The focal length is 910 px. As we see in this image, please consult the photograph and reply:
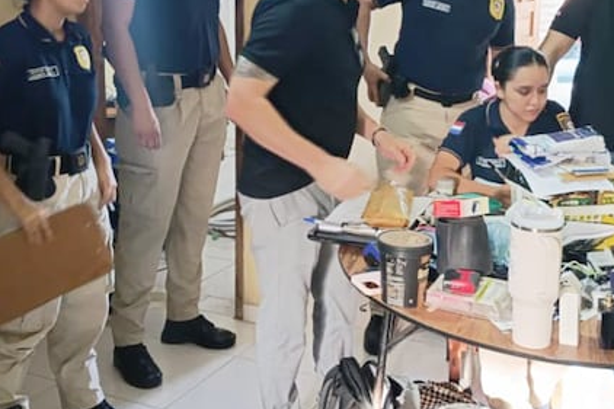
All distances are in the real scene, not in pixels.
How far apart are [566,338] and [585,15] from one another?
1698mm

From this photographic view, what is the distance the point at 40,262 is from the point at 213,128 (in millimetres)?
933

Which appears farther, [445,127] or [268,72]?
[445,127]

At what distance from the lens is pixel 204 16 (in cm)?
304

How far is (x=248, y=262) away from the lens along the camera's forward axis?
11.5 ft

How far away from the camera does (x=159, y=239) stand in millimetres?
3151

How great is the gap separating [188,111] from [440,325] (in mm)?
1613

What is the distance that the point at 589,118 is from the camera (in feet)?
9.88

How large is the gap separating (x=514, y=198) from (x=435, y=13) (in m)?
1.22

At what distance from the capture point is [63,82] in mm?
2493

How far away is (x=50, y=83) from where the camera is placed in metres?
2.46

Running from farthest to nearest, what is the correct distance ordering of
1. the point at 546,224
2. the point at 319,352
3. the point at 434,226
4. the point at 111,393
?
the point at 111,393
the point at 319,352
the point at 434,226
the point at 546,224

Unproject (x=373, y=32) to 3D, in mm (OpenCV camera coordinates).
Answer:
(289, -748, 3949)

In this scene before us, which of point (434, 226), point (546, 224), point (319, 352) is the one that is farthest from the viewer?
point (319, 352)

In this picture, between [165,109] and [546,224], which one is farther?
[165,109]

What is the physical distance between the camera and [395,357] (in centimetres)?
324

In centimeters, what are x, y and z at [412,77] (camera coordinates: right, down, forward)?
(37, -45, 321)

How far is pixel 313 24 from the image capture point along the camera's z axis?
2.09 meters

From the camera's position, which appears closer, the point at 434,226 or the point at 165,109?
the point at 434,226

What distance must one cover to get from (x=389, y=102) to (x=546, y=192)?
4.60ft

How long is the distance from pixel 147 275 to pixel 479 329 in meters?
1.71

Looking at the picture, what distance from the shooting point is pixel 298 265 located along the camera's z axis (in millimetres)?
2295

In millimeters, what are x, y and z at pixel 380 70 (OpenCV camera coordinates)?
(266, -485, 3287)
